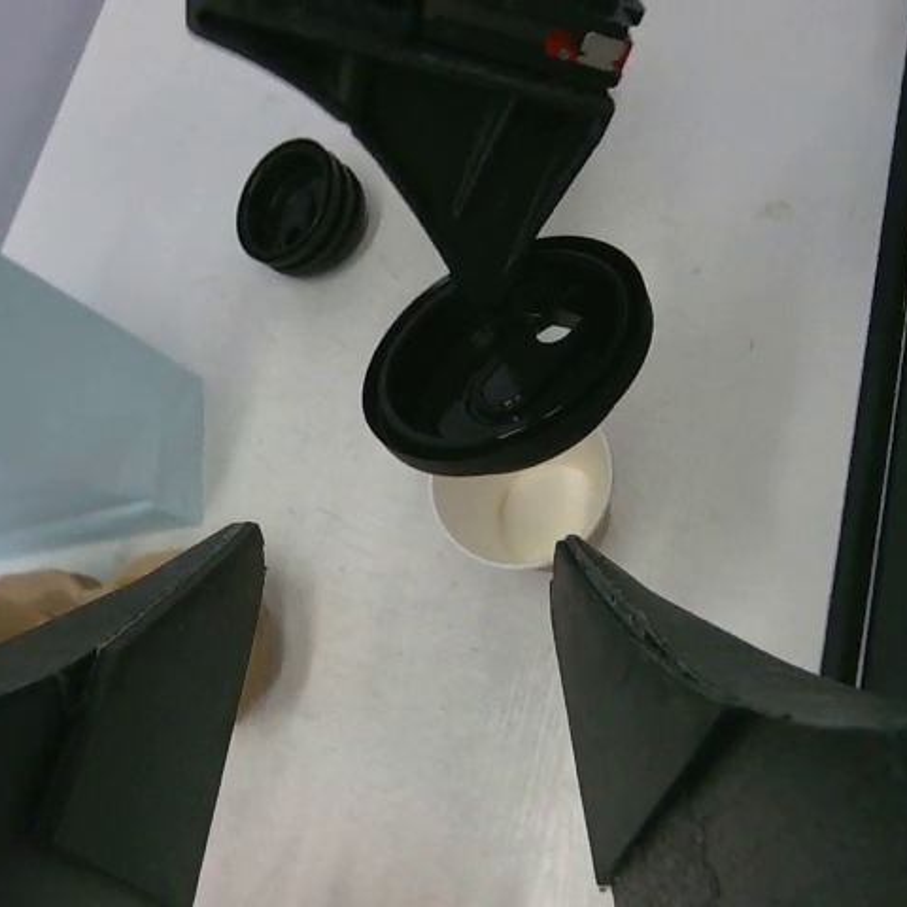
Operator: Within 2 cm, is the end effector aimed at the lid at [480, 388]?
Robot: no
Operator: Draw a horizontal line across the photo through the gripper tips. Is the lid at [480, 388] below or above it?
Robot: above
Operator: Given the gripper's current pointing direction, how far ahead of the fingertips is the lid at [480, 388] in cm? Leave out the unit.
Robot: 8.7
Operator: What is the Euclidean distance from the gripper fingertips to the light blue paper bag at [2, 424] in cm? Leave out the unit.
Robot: 30.5
